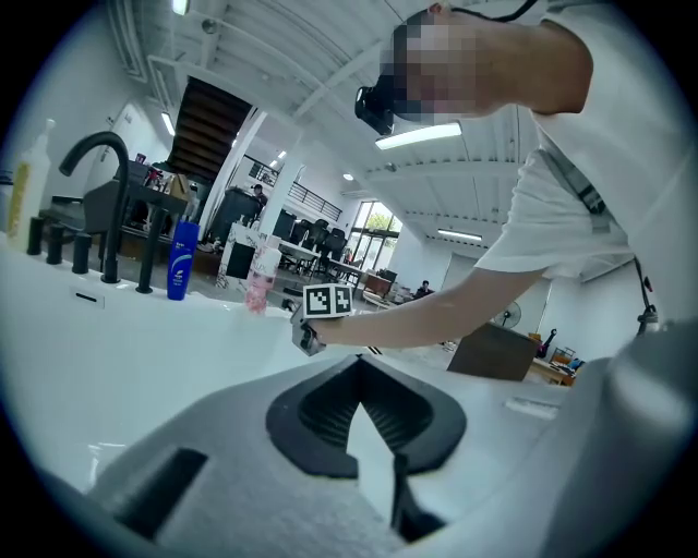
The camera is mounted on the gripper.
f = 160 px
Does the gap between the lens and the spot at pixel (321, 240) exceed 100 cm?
yes

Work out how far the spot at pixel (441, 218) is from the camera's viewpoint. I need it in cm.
388.7 cm

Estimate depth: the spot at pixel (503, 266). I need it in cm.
19.4 cm

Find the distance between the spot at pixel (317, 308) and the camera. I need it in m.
0.314 m

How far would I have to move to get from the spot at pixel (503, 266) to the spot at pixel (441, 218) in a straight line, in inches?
178.1 in

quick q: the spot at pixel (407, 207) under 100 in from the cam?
no

